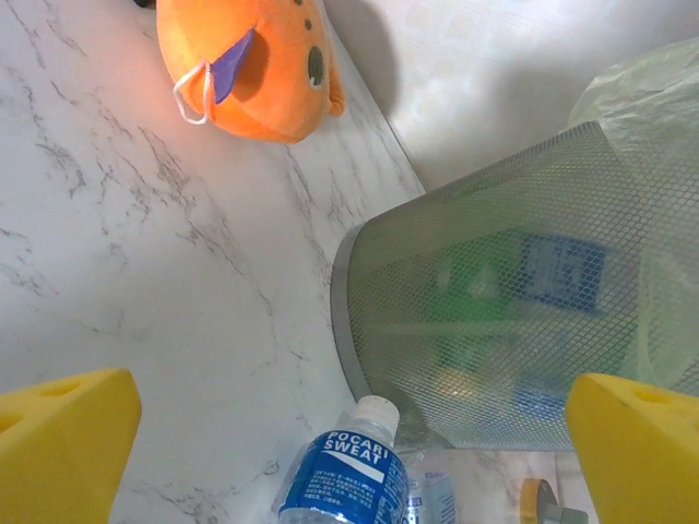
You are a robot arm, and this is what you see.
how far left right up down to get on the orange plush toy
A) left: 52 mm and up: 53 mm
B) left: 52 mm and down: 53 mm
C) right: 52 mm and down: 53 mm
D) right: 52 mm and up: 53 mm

A

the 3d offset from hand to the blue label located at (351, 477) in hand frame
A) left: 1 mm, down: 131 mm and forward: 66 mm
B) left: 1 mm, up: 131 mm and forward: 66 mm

A

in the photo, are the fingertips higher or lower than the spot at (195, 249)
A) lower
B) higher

A

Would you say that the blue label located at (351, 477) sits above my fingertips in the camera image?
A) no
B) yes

A

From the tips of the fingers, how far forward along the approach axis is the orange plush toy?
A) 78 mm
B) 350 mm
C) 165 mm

C

